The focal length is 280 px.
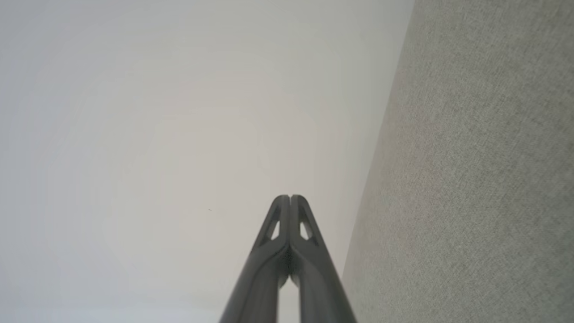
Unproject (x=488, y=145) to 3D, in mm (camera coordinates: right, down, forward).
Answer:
(118, -9, 162)

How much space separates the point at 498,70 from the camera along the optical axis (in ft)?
0.504

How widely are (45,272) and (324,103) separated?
2.712ft

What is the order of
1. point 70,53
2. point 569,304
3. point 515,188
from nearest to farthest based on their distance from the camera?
point 569,304
point 515,188
point 70,53

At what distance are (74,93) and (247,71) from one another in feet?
1.018

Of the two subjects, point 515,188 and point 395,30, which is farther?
point 395,30

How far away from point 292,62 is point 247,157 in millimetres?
209

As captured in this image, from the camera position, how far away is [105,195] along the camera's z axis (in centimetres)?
60.7

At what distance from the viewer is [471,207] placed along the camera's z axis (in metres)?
0.177

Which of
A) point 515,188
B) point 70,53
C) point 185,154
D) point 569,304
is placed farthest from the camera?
point 185,154

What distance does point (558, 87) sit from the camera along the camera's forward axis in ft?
0.389

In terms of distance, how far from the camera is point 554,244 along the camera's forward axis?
4.82 inches

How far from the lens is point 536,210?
131 millimetres

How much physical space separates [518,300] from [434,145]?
0.377 feet

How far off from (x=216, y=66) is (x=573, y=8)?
1.518ft

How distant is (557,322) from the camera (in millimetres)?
121

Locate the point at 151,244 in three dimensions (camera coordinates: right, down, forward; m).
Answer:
(-0.332, 0.204, 0.693)

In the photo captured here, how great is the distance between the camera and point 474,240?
174 millimetres

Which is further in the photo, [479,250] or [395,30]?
[395,30]

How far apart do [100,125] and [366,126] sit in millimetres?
517

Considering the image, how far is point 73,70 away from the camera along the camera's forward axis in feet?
1.541

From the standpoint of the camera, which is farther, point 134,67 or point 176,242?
point 176,242

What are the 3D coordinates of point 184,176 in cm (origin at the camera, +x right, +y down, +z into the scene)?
(-21.8, 3.2, 59.9)
